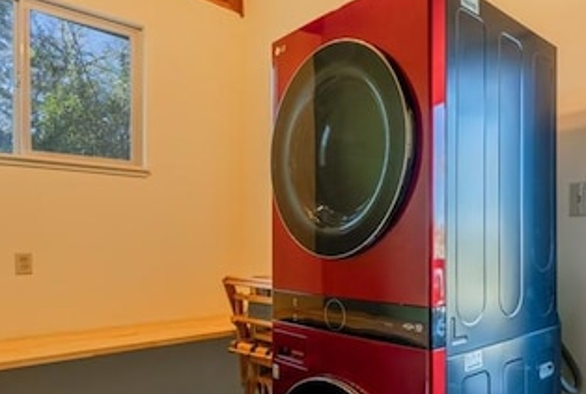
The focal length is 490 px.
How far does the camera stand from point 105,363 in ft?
10.4

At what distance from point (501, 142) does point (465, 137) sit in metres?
0.19

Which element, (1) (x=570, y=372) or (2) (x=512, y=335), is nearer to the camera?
(2) (x=512, y=335)

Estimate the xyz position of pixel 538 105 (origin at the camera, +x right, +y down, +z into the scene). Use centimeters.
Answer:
(78, -30, 147)

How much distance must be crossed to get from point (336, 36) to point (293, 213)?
1.71ft

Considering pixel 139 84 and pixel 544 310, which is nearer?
pixel 544 310

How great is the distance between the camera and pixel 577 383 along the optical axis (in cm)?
151

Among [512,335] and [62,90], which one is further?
[62,90]

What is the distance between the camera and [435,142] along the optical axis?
44.4 inches

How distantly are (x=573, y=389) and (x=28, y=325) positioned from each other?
2.80 meters

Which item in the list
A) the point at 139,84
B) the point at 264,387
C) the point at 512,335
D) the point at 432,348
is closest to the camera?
the point at 432,348

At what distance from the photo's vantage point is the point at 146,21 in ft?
11.7

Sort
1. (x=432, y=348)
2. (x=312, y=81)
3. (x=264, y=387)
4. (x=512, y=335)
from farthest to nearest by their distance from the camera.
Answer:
(x=264, y=387)
(x=312, y=81)
(x=512, y=335)
(x=432, y=348)

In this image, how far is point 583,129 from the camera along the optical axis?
5.26 ft

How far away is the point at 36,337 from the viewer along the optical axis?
300 centimetres

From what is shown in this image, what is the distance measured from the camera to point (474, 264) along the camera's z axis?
1.19 meters

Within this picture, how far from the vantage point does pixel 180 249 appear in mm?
3515

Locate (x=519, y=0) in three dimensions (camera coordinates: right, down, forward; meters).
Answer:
(0.90, -0.77, 1.88)

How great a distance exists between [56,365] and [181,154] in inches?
57.7

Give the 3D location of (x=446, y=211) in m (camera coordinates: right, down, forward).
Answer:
(0.37, 0.03, 1.13)

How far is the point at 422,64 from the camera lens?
1174mm

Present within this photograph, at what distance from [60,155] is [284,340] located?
2208mm

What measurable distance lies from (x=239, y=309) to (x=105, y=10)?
1954 mm
